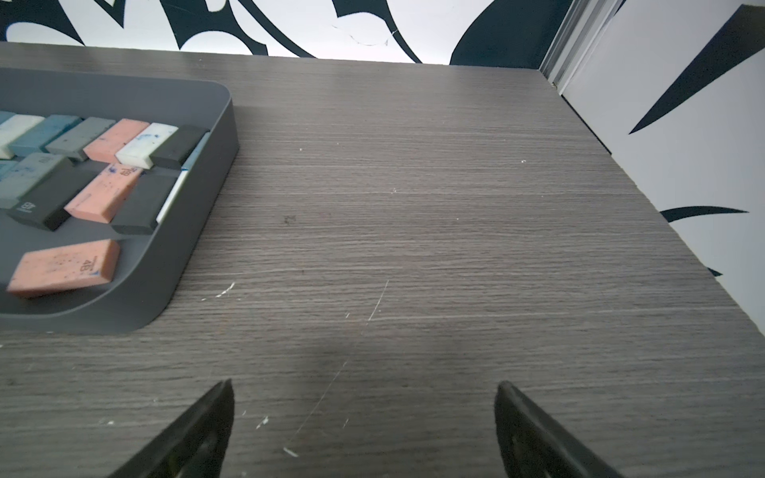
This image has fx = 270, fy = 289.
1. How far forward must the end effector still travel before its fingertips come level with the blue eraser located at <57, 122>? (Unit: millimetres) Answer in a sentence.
The remaining forward travel before the fingers are even with the blue eraser located at <57, 122> is 182 millimeters.
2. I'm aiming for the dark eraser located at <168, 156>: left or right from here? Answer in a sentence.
To bring the tool in line with the dark eraser located at <168, 156>, nudge it left.
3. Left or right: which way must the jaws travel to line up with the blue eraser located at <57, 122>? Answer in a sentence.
Horizontally, the blue eraser located at <57, 122> is offset from the gripper to the left.
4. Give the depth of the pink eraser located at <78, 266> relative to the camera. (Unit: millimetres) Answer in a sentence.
Relative to the camera, the pink eraser located at <78, 266> sits at a depth of 154 millimeters.
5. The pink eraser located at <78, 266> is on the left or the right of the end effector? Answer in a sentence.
To reach the pink eraser located at <78, 266>, the hand has to go left.
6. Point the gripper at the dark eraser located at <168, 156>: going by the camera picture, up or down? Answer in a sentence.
To point straight at the dark eraser located at <168, 156>, the robot's hand shifts in its camera picture up.
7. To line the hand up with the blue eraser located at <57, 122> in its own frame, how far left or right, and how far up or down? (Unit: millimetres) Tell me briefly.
The gripper should go 270 millimeters left and 71 millimeters up.
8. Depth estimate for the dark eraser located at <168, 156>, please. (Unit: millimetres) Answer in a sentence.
From where the picture was taken, the dark eraser located at <168, 156> is about 209 millimeters away.
